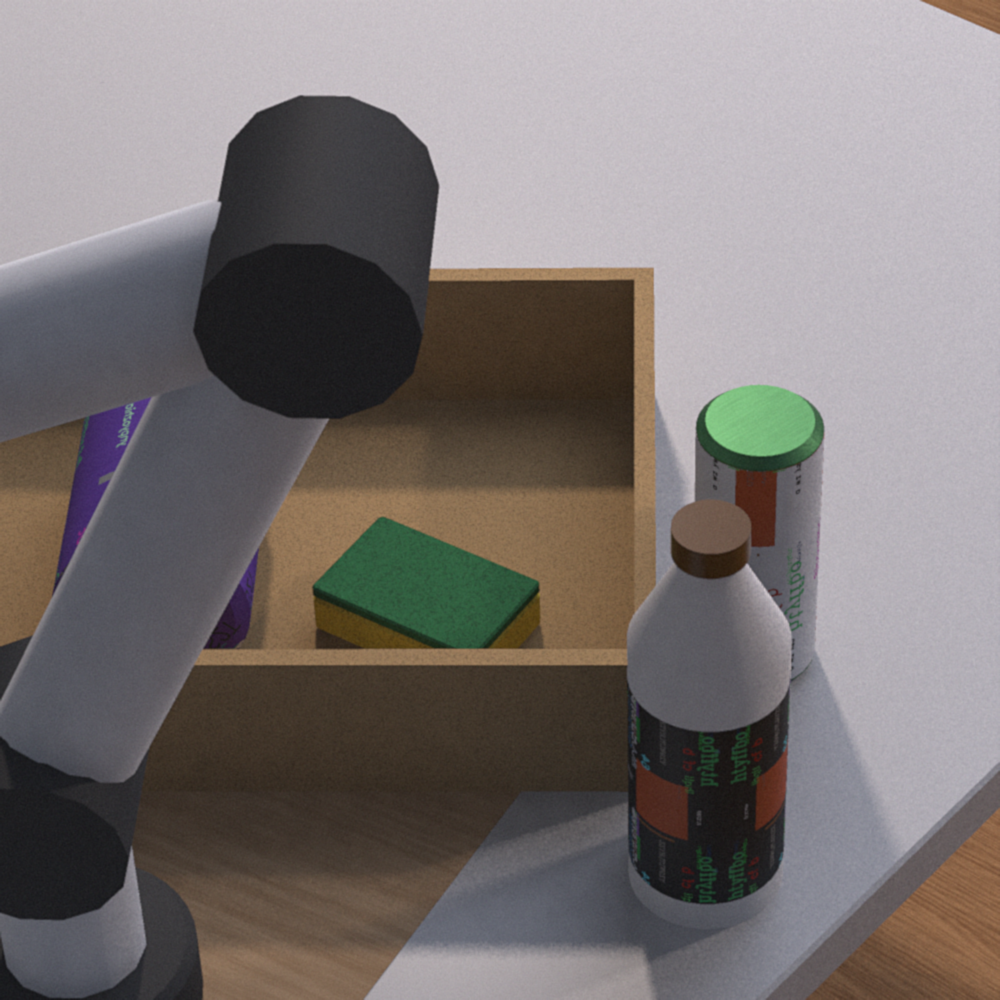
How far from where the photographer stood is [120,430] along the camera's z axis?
1490mm

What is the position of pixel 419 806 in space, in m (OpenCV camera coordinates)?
(-0.034, 0.128, 1.434)

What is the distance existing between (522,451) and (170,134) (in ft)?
1.052

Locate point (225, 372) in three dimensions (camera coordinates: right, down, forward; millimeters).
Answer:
(-87, -40, 1086)

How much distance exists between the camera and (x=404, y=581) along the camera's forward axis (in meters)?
1.494

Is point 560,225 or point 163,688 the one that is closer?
point 163,688

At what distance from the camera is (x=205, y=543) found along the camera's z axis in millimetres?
1153

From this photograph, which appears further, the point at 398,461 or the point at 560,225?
the point at 560,225

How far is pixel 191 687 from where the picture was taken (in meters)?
1.402

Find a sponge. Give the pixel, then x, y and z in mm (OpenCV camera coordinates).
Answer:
(423,595), at (-33, 42, 1487)

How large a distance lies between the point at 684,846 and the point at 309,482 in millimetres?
319

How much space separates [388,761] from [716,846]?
15.7 centimetres

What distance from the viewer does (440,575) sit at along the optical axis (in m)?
1.496

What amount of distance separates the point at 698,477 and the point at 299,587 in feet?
0.693

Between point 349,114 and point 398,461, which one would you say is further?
point 398,461

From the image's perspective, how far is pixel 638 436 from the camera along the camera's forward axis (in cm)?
149.1

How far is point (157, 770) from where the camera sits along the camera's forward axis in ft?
4.712

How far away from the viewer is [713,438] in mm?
1399
